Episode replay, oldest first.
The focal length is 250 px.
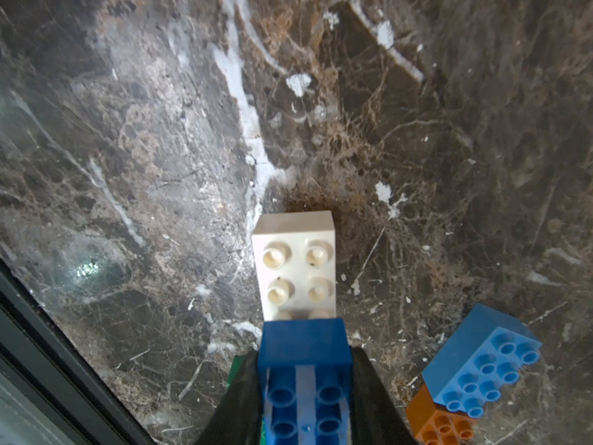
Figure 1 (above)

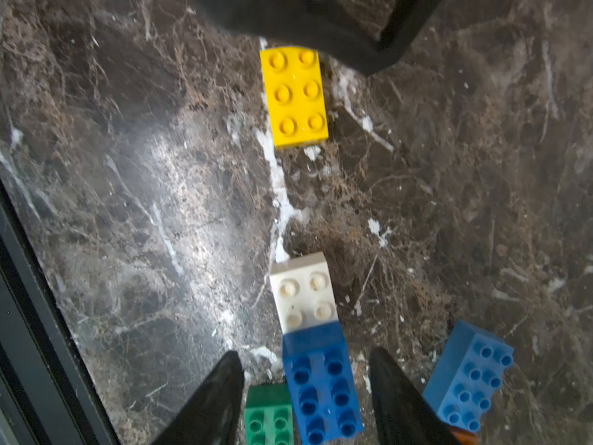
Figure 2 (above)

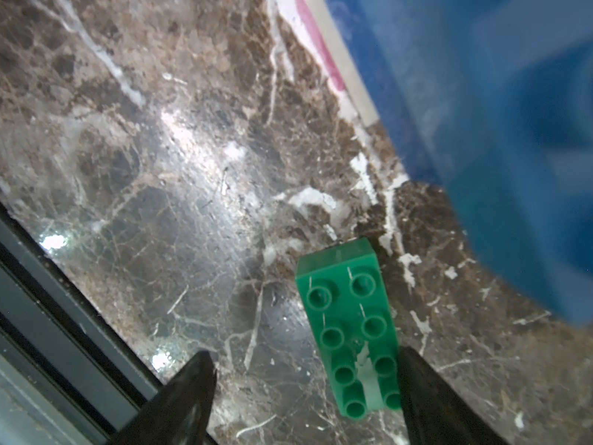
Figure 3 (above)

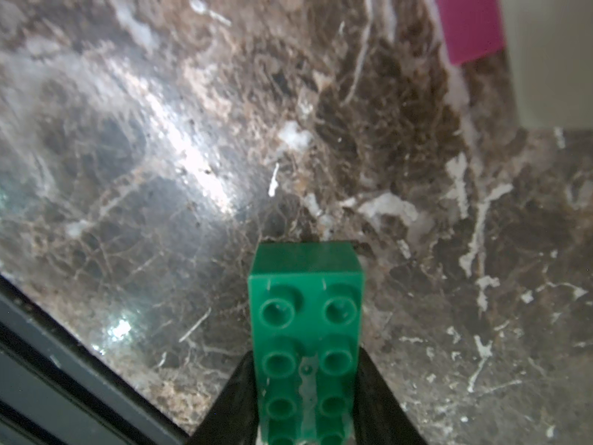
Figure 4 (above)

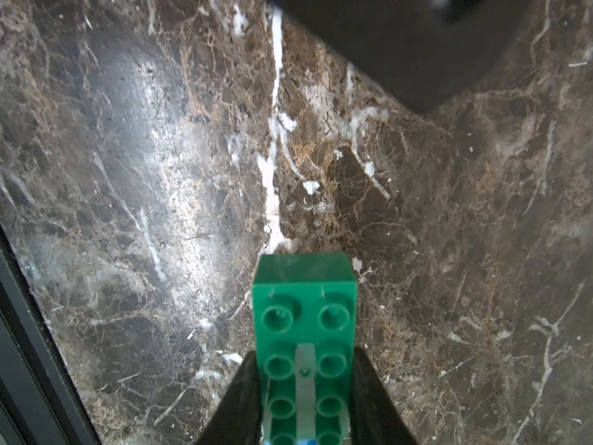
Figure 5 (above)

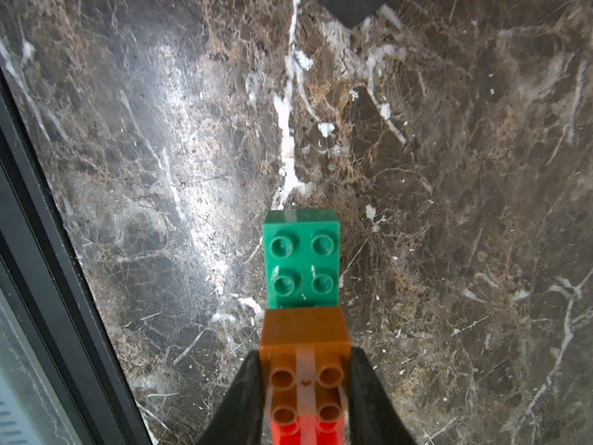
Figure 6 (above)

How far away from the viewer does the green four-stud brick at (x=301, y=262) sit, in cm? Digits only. 10.0
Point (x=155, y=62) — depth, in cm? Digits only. 15.2
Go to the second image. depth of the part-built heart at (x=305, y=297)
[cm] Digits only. 13.4
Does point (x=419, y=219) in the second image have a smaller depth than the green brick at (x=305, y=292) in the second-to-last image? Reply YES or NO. NO
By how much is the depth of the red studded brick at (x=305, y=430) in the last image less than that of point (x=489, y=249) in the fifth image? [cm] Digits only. 9.0
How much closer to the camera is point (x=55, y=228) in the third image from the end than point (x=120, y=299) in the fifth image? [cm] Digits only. 9.4
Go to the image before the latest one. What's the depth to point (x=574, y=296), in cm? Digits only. 20.2
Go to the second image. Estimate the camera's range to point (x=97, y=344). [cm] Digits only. 17.6
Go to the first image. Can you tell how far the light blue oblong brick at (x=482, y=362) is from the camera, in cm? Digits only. 14.0
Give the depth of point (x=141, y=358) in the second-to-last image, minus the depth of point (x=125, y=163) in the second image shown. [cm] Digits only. 2.7
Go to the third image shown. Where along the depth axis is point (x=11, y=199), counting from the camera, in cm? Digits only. 11.9
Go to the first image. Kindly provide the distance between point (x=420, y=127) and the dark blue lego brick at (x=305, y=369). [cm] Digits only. 10.8
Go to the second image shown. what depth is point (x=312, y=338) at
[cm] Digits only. 12.7
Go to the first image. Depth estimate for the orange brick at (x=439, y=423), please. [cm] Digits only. 16.1
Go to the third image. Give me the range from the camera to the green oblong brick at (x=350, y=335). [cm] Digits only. 9.5
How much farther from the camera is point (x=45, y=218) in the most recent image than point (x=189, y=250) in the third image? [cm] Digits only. 6.1
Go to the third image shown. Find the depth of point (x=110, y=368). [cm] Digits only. 13.6
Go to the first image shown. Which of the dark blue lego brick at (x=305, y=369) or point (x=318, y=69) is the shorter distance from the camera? dark blue lego brick at (x=305, y=369)
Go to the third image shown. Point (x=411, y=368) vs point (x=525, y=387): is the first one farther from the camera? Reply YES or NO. NO
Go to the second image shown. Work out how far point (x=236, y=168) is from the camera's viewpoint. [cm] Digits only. 16.3
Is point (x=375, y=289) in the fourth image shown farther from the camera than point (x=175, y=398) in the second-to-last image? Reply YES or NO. NO
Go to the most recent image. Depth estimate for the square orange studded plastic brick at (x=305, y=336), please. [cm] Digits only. 8.9
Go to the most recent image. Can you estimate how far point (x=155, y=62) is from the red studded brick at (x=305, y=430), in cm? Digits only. 19.3
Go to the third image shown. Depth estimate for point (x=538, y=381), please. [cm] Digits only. 11.5
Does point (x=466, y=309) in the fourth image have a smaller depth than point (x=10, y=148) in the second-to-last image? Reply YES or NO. YES
